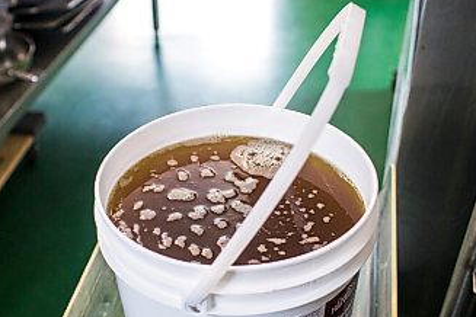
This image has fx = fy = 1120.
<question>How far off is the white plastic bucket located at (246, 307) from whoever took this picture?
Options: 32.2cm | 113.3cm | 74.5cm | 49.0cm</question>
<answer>113.3cm</answer>
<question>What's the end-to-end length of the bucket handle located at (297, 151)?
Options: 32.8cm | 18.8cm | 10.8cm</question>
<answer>32.8cm</answer>
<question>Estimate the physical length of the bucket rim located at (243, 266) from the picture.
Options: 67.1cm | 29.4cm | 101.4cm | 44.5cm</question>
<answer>29.4cm</answer>
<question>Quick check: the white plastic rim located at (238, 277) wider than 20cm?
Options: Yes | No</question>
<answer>Yes</answer>
